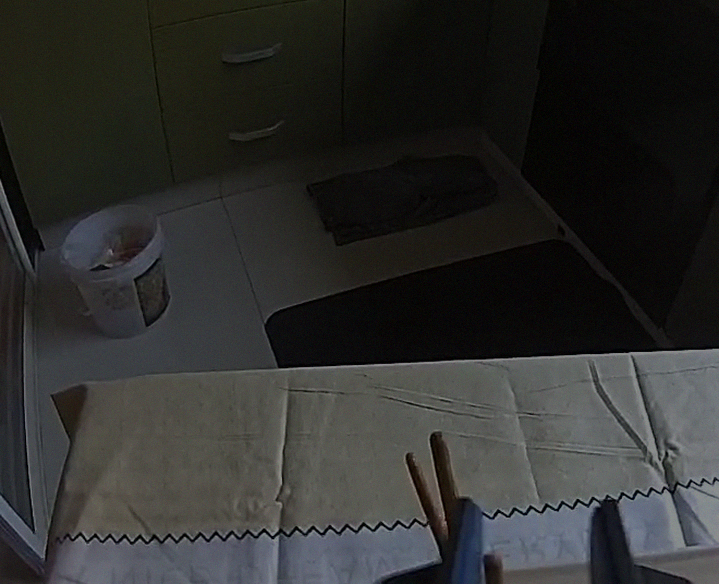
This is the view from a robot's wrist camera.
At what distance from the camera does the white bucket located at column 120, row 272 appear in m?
1.37 m

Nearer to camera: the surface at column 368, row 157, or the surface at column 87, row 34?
the surface at column 87, row 34

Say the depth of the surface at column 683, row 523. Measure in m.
0.36 m

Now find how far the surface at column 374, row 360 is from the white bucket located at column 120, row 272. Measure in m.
0.58 m

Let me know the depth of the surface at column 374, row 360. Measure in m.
1.41 m

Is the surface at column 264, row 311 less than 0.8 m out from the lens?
no

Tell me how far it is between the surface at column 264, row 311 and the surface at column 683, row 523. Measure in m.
1.25 m

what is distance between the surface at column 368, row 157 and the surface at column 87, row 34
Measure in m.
0.89 m

